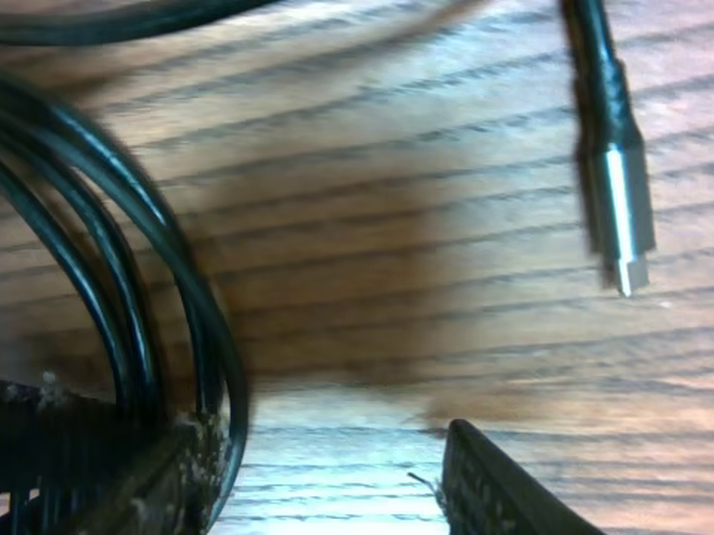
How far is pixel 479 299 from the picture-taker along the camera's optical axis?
0.336ft

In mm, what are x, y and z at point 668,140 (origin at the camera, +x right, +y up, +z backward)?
(60, 25, -96)

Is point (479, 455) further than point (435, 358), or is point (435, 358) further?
point (435, 358)

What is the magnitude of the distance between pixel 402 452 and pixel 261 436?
1.27 inches

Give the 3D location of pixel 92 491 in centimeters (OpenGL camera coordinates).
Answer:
(-4.7, -4.0, -8.4)

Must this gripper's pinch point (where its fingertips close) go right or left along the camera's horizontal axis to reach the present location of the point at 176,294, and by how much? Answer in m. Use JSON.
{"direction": "left", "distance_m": 0.035}

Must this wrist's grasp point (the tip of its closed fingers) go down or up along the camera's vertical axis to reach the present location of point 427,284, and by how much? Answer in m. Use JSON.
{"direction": "up", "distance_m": 0.031}

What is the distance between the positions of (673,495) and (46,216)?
150 millimetres

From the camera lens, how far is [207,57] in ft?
0.31

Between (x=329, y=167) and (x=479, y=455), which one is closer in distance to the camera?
(x=479, y=455)

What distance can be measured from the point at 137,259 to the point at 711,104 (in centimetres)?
12.0

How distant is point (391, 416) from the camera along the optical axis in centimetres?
10.8

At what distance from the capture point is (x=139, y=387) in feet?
0.34

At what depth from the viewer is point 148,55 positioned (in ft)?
0.32

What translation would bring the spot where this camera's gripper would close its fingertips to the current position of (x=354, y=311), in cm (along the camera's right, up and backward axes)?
(0.4, 2.5, -0.9)

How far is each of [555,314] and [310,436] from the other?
0.06 metres

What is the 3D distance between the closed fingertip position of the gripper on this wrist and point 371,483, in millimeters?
23

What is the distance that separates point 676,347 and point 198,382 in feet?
0.34

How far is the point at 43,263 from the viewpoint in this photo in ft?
0.34

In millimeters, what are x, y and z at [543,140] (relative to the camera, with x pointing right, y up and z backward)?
(37, 25, -96)

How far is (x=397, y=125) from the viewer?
0.10 metres

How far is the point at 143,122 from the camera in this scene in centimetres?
9.8

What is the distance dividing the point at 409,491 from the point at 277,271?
59 mm

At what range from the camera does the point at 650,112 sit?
95mm
